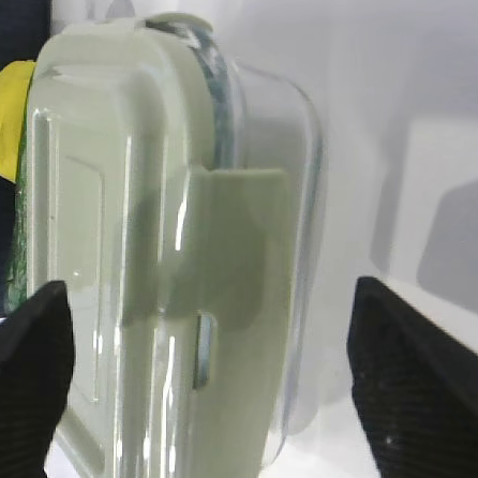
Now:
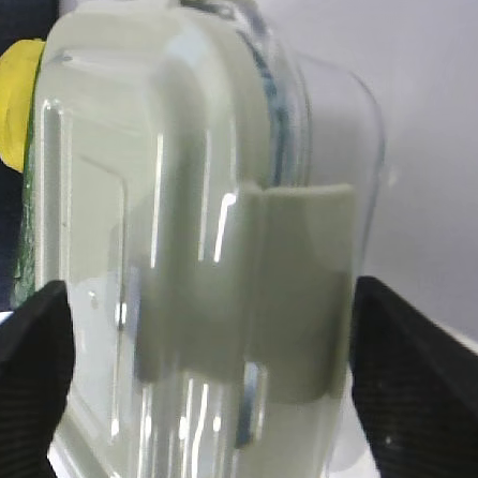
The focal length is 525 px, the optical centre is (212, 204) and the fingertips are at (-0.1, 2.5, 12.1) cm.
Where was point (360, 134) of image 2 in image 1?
[299, 133]
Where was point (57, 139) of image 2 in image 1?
[46, 143]
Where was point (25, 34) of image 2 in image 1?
[18, 56]
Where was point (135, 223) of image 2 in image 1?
[111, 209]
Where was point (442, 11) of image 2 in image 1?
[364, 28]
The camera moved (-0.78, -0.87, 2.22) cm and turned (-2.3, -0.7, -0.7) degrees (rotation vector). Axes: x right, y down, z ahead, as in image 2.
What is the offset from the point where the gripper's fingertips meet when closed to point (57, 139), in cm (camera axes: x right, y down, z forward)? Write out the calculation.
Match in image 1: (46, 143)
Lens distortion: small
Without the rotation = (46, 143) rotated by (2.3, 0.7, 0.7) degrees = (53, 120)
Parallax in y = 120 − 139 = -19 px
Pixels from centre = 120 − 204 = -84 px
Depth = (focal length × move down − pixels from centre × move ahead) / parallax = (525 × (-0.87) − (-84) × 2.22) / (-19) = (-456.75 − (-186.48)) / (-19) = -270.27 / (-19) = 14.2 cm
Right of the camera = (x − centre x) × depth / focal length = (57 − 212) × 14.2 / 525 = -4.2 cm
Down from the camera = (y − centre y) × depth / focal length = (139 − 204) × 14.2 / 525 = -1.8 cm
Offset = (right, down, depth) − fingertips = (-4.2, -1.8, 14.2) − (-0.1, 2.5, 12.1) = (-4.1, -4.3, 2.1) cm
Between the fingers? no
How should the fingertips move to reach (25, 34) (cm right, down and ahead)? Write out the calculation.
Match in image 1: (18, 56)
Lens distortion: small
Without the rotation = (18, 56) rotated by (2.3, 0.7, 0.7) degrees = (25, 31)
Parallax in y = 31 − 34 = -3 px, too small to triangulate
Depth by eye ≈ 28.3 cm
Right of the camera = (x − centre x) × depth / focal length = (25 − 212) × 28.3 / 525 = -10.1 cm
Down from the camera = (y − centre y) × depth / focal length = (34 − 204) × 28.3 / 525 = -9.2 cm
Offset = (right, down, depth) − fingertips = (-10.1, -9.2, 28.3) − (-0.1, 2.5, 12.1) = (-10.0, -11.7, 16.2) cm
Between the fingers? no
